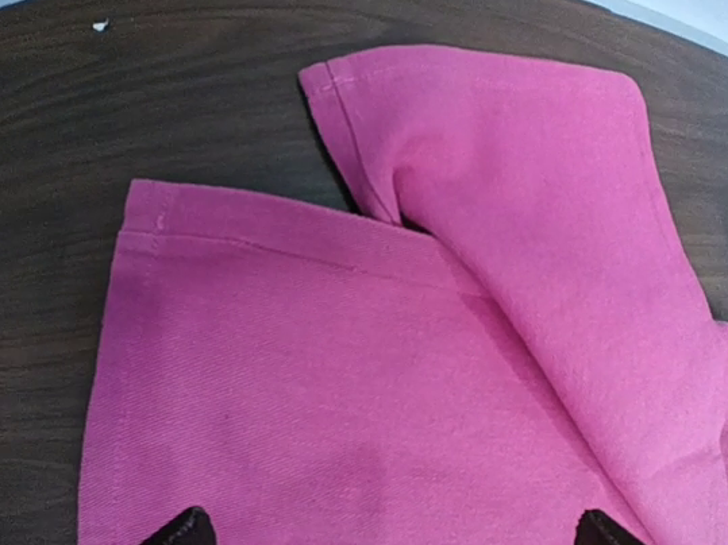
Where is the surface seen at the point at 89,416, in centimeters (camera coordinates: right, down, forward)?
(-10.9, 5.4, 15.0)

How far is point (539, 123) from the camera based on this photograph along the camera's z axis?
0.706ft

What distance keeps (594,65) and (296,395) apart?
0.834ft

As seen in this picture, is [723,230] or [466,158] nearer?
[466,158]

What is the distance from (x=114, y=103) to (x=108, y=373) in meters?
0.116

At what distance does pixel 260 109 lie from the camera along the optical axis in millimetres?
187

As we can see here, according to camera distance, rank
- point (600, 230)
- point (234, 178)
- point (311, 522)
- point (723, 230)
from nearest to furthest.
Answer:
point (311, 522) < point (234, 178) < point (600, 230) < point (723, 230)

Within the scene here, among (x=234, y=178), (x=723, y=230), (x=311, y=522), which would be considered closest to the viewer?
(x=311, y=522)

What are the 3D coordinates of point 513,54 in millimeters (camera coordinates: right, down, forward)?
(81, -122, 223)

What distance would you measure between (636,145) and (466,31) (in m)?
0.121

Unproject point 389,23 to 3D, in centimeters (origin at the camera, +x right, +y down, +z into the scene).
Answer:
(1.2, -12.8, 20.9)

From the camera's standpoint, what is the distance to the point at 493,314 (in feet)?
0.621

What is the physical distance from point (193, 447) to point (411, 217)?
12.6 cm

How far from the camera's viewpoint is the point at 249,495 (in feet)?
0.516

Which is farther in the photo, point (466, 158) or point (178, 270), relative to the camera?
point (466, 158)

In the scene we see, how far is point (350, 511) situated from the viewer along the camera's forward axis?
0.538 ft

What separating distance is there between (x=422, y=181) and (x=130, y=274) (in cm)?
12.4

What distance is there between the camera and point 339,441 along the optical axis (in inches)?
6.66

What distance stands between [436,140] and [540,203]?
0.057m

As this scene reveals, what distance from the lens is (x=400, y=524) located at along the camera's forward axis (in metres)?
0.167

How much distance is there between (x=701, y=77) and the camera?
0.270 meters

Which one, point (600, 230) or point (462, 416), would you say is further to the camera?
point (600, 230)

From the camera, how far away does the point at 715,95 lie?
27.2 cm
